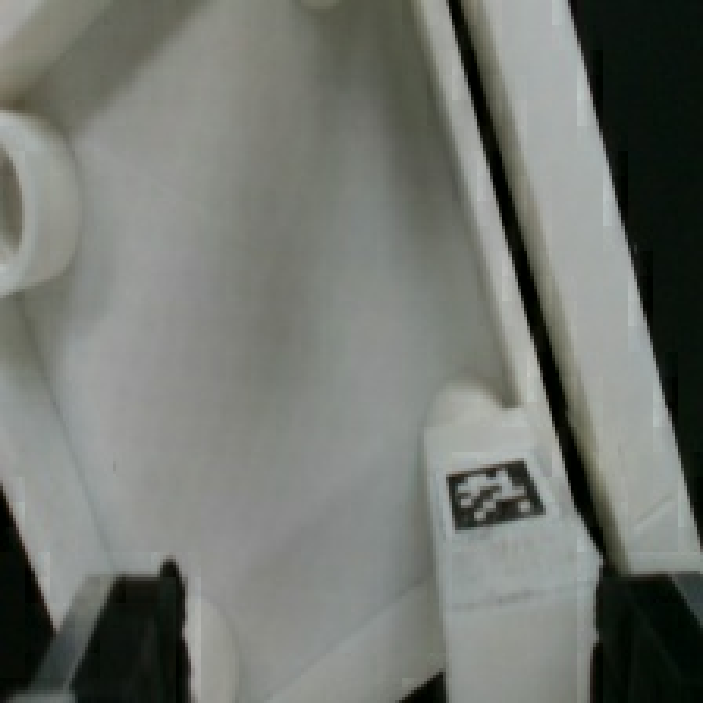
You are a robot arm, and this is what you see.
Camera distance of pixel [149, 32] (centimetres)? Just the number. 17.2
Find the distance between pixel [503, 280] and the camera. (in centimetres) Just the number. 14.9
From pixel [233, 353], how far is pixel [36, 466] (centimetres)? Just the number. 7.2
